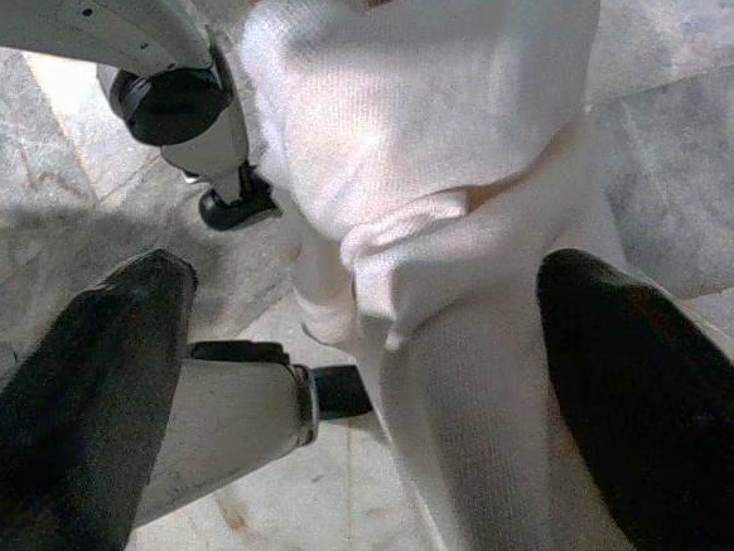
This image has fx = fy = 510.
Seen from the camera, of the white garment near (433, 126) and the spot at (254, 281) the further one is the spot at (254, 281).
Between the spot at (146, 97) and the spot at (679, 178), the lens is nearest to the spot at (146, 97).
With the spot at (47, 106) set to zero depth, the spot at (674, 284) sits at -0.136 metres.
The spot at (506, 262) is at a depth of 0.098 metres.
